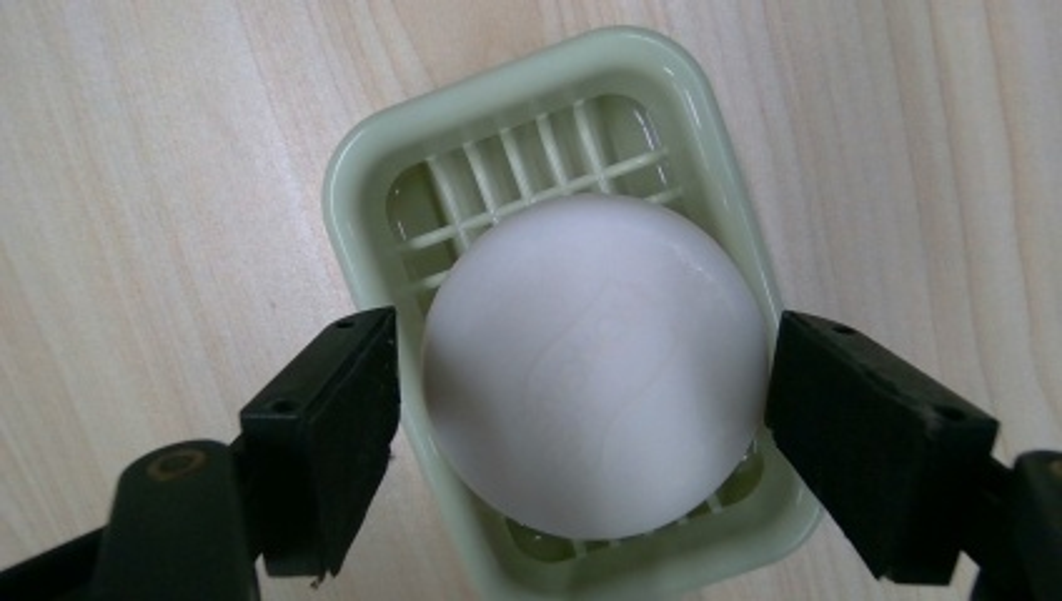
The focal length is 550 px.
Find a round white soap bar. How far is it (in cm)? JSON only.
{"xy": [594, 339], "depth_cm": 9.4}
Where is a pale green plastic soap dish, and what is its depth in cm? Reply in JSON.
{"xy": [592, 118], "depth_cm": 13.1}
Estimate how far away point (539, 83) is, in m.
0.110
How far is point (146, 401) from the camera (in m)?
0.154
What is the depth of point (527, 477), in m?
0.098
